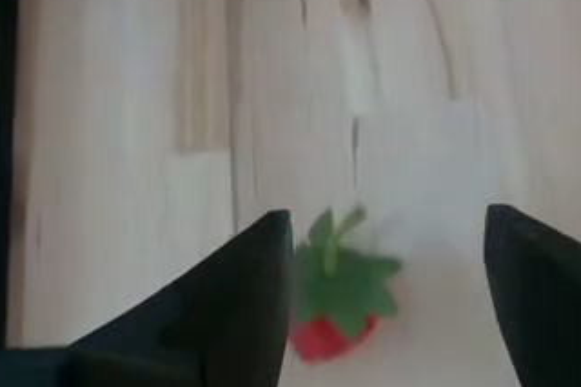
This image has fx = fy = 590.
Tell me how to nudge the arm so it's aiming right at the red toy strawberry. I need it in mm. 7 mm to the left; 39 mm down
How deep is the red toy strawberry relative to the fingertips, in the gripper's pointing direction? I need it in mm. 34 mm
